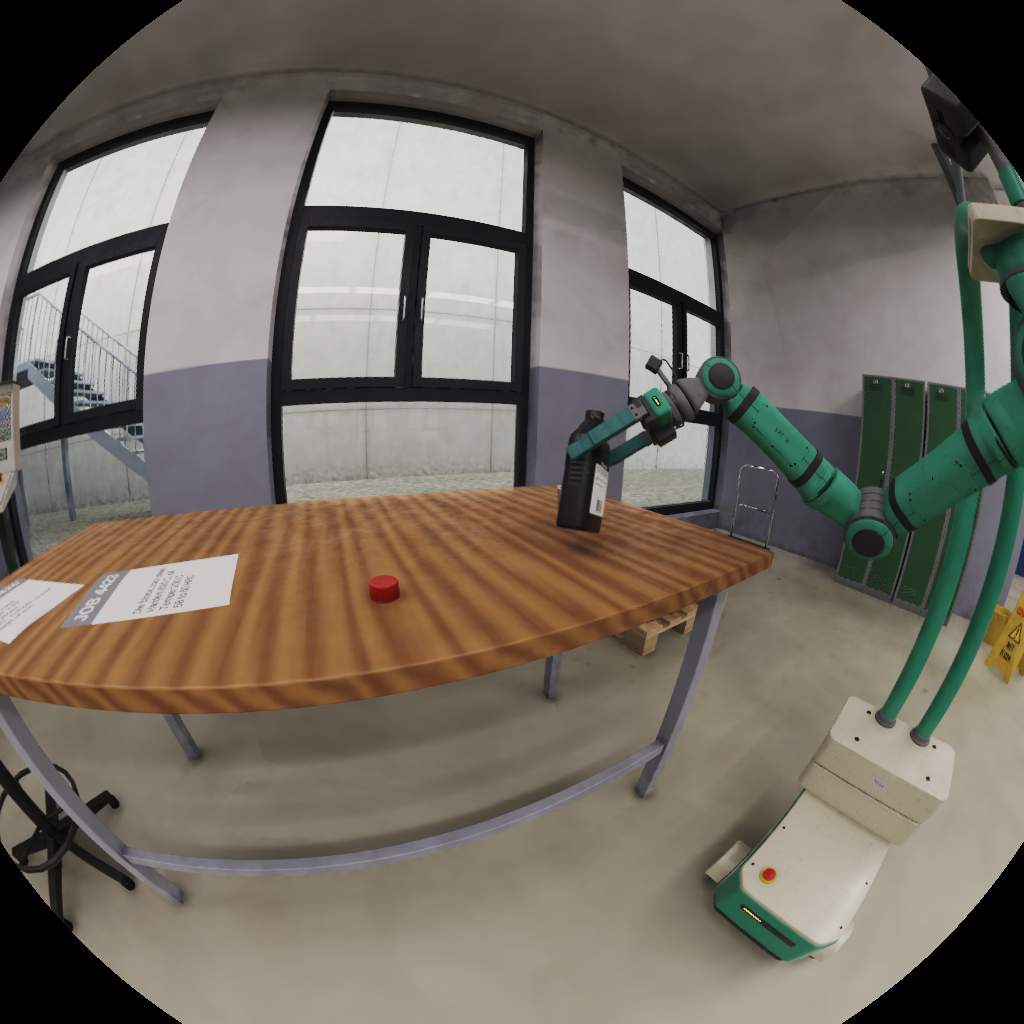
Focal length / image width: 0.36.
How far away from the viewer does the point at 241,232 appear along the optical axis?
1331 mm

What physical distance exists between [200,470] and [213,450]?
0.150 m

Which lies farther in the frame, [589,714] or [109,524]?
[589,714]

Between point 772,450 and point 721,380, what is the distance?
144mm

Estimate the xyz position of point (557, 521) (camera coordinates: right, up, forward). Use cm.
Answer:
(7.3, -1.5, 58.3)

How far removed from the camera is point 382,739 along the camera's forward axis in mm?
1083

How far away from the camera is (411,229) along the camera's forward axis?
191.2 centimetres

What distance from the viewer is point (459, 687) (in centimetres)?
141.5

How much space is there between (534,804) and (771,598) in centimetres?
236.4

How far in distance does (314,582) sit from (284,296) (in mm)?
2225

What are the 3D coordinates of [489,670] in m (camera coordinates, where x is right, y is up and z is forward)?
(-0.023, -0.163, 0.353)

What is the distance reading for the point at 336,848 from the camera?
2.043 ft

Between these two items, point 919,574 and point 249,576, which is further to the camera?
point 919,574

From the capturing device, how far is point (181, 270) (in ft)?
3.984

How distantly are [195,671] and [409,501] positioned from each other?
0.758 meters

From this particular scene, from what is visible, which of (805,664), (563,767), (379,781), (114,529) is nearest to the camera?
(114,529)

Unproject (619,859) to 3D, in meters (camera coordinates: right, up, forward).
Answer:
(0.293, -0.946, 0.648)

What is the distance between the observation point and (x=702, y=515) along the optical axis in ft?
12.301

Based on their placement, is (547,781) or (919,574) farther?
(919,574)

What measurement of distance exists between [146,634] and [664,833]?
4.140ft

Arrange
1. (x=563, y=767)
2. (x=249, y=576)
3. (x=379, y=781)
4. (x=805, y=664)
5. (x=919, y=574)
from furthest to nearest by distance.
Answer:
1. (x=919, y=574)
2. (x=805, y=664)
3. (x=563, y=767)
4. (x=379, y=781)
5. (x=249, y=576)

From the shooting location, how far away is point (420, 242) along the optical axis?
1.986 metres

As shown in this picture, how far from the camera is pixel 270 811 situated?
2.204 ft
